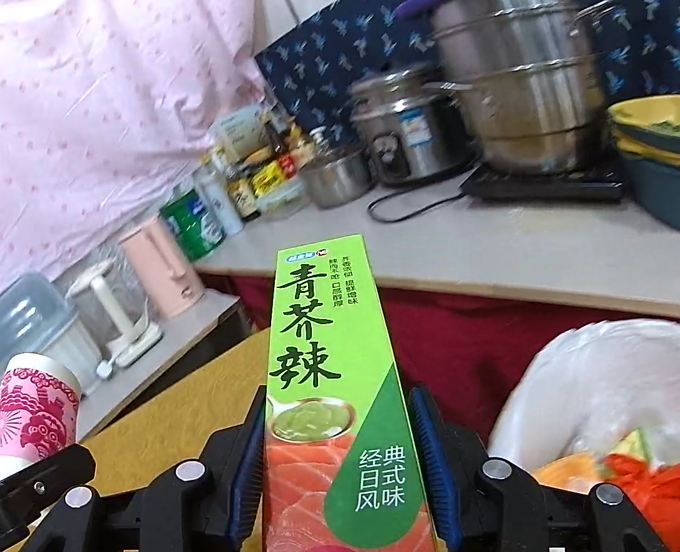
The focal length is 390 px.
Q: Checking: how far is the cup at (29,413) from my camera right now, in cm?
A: That's 13.4 cm.
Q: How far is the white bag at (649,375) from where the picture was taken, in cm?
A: Estimated at 30.0 cm.
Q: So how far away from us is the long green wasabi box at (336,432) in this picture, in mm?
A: I'd say 95 mm.
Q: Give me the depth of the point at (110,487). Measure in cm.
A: Looks like 41.6 cm.
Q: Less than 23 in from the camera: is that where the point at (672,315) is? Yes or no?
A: yes
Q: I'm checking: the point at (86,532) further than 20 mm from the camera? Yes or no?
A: yes
